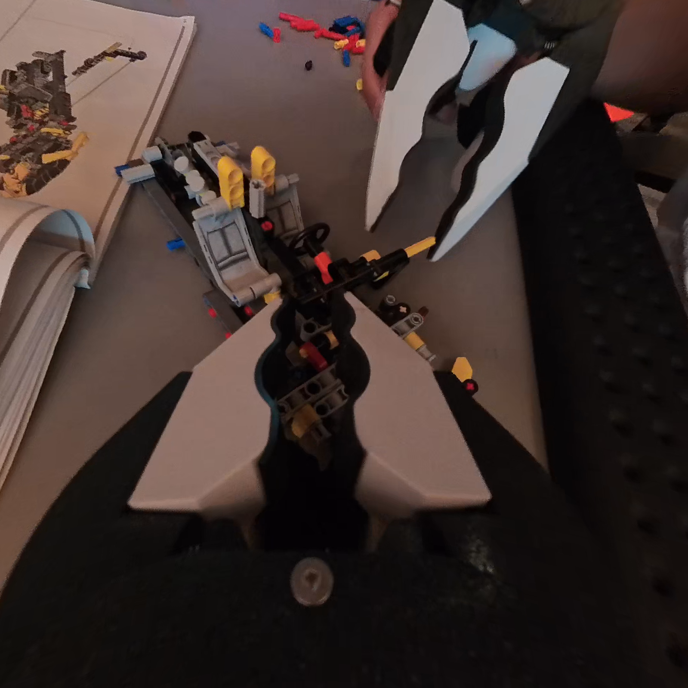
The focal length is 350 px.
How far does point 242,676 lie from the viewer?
41 millimetres

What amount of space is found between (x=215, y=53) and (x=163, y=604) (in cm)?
36.8

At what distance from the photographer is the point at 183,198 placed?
0.604 ft

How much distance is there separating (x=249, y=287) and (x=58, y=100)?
0.671ft

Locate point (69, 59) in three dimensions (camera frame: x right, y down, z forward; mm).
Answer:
(-199, -205, 230)

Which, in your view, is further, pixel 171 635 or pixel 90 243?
pixel 90 243

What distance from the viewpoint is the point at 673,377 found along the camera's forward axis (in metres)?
0.206

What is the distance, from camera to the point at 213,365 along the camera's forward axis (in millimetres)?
95

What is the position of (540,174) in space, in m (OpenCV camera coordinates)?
(0.145, -0.128, 0.273)

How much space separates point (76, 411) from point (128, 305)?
56 mm

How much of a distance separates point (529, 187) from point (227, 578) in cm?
31.1

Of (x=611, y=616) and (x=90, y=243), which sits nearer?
(x=611, y=616)

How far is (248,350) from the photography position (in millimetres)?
102

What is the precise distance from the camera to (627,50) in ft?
0.945

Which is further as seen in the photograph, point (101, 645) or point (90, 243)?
point (90, 243)

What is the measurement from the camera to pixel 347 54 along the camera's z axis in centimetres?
30.9

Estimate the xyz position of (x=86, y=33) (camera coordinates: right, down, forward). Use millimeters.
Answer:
(-199, -238, 246)

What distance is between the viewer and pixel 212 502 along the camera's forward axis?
2.45 inches

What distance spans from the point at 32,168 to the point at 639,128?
0.630 metres

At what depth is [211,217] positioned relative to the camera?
0.498ft

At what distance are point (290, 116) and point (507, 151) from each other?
0.169m
